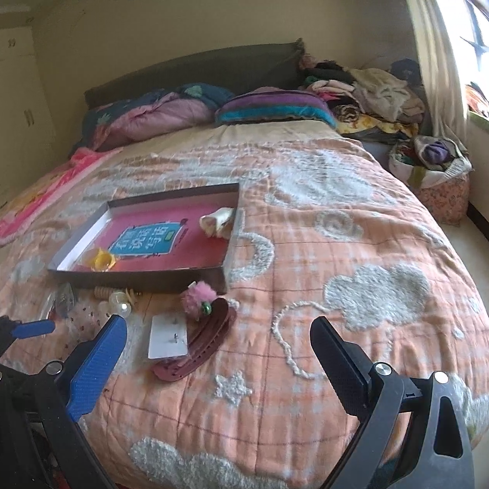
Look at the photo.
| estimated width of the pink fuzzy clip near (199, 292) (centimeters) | 3.8 |
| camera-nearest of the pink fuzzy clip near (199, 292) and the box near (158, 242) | pink fuzzy clip |
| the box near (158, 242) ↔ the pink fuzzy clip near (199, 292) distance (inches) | 6.3 |
